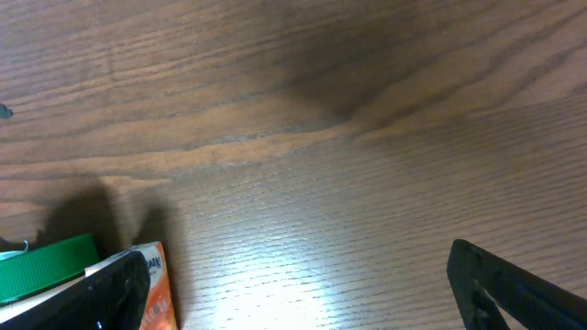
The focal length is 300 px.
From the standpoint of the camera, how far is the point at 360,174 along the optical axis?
209mm

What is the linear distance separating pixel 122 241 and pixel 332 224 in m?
0.16

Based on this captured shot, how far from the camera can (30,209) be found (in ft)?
0.77

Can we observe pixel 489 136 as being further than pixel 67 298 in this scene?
Yes

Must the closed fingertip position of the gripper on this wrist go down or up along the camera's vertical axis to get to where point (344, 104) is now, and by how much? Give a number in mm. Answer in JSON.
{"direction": "up", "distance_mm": 77}

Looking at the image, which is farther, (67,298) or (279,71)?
(279,71)

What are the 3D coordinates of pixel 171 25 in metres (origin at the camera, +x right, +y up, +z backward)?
(-0.089, 0.103, -0.220)

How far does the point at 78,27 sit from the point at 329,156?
0.22 m

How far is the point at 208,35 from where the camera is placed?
8.58 inches

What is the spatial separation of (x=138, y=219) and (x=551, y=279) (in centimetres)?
29.4

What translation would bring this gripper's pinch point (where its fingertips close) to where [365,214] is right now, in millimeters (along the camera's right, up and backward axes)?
(53, -1, -115)

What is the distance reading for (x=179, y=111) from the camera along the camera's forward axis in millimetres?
221

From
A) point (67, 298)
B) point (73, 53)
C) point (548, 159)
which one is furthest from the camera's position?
point (73, 53)

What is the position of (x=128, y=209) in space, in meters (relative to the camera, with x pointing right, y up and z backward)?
(-0.124, -0.035, -0.226)

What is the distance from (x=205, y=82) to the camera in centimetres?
21.9

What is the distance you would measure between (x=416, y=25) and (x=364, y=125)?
7.7cm

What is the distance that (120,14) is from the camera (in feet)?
0.73

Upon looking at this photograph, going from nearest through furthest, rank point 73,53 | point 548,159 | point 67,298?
point 67,298, point 548,159, point 73,53

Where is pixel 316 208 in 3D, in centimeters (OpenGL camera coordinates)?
(1.9, -3.2, -21.3)

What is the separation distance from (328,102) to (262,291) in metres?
0.14

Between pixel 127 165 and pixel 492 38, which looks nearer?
pixel 492 38

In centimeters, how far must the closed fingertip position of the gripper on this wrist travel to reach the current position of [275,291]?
13.5

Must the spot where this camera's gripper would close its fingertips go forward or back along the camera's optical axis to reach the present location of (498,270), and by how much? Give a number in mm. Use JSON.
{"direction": "back", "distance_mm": 22}

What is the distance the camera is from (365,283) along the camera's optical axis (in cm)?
21.0

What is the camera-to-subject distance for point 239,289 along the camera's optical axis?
0.22m

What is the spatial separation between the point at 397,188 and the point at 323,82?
90 millimetres

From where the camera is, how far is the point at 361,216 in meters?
0.21
